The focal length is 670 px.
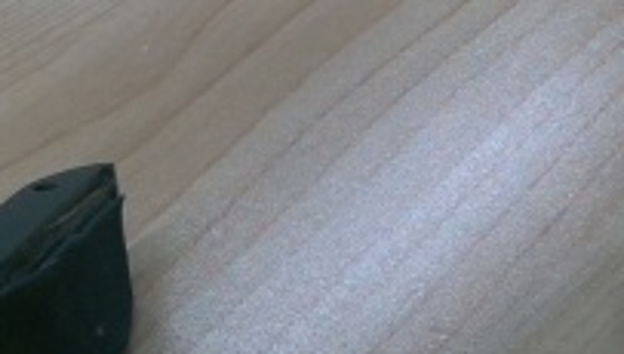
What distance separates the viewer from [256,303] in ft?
0.34

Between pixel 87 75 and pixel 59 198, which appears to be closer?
pixel 59 198

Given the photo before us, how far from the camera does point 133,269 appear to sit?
0.348 feet

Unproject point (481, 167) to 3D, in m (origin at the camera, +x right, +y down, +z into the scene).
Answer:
(0.029, -0.002, 0.112)

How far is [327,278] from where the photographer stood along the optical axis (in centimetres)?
10.4

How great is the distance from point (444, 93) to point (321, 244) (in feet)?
0.12

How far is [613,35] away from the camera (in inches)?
4.88

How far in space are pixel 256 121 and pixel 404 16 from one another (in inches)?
1.39

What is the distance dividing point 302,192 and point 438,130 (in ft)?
0.09

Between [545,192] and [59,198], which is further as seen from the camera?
[545,192]

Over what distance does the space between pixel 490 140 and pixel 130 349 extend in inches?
2.67

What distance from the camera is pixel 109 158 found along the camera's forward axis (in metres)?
0.12

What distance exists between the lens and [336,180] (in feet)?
0.37

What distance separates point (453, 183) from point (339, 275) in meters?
0.03

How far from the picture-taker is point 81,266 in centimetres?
8.2

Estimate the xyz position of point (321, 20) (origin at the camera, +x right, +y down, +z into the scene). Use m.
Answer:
(0.002, -0.029, 0.127)

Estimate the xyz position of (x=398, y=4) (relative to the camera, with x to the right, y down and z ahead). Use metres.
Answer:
(0.017, -0.033, 0.129)

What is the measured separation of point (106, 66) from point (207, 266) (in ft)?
0.14

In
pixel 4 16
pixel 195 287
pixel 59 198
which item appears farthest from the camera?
pixel 4 16

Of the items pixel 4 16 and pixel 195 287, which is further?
pixel 4 16

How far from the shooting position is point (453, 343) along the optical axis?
0.10 metres

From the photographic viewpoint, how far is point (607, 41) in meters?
0.12

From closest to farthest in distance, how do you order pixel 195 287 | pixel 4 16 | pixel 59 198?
pixel 59 198 < pixel 195 287 < pixel 4 16
